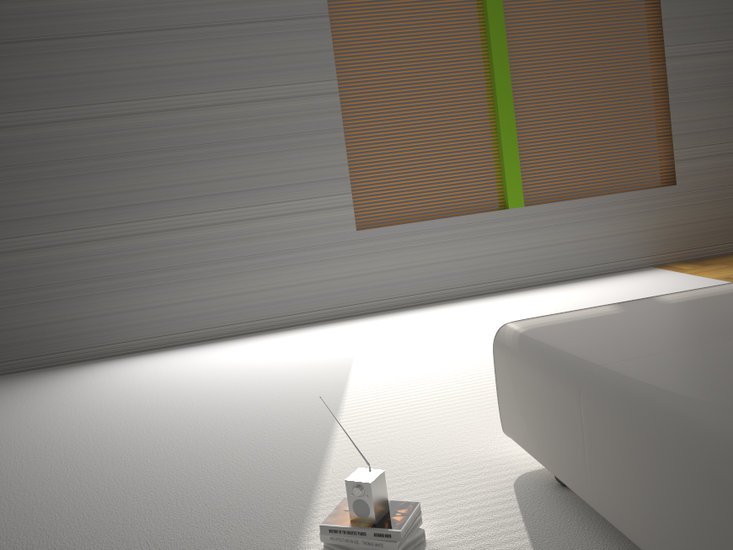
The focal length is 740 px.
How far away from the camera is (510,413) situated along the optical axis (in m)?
2.69

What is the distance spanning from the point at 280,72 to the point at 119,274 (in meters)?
1.90

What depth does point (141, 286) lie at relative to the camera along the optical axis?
18.0 ft

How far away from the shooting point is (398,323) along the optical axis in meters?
5.42

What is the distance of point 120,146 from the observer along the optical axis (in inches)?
211

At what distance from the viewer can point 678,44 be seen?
6135 mm

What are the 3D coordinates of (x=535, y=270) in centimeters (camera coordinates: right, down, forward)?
(139, -4, 611)

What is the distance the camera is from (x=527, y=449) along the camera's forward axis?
259 cm

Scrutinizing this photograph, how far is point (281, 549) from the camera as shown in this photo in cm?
239

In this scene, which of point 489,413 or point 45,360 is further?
point 45,360

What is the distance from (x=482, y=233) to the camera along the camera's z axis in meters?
5.98

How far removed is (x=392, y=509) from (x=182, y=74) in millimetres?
3991

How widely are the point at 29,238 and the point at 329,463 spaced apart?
3358 millimetres

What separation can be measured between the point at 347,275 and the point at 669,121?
318cm

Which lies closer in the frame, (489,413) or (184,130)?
(489,413)

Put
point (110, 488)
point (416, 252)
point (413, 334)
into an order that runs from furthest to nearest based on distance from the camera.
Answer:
point (416, 252)
point (413, 334)
point (110, 488)

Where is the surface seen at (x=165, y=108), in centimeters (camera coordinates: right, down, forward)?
(-146, -121, 538)

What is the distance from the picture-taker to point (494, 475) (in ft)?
8.91

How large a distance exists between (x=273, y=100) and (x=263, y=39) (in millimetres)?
457

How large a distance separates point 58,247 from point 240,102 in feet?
5.48

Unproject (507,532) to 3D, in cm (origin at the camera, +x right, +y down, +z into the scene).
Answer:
(43, 78, 231)

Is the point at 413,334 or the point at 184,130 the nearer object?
the point at 413,334

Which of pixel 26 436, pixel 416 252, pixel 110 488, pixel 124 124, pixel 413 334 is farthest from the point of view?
pixel 416 252
